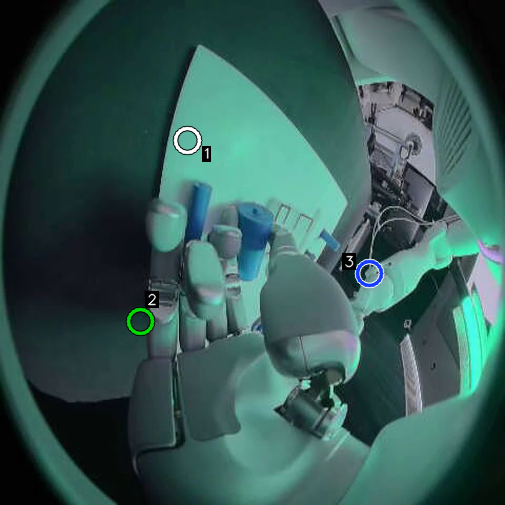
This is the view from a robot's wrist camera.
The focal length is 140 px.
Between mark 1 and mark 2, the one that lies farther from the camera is mark 2.
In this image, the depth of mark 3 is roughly 329 mm.
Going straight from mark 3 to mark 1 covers 481 mm.
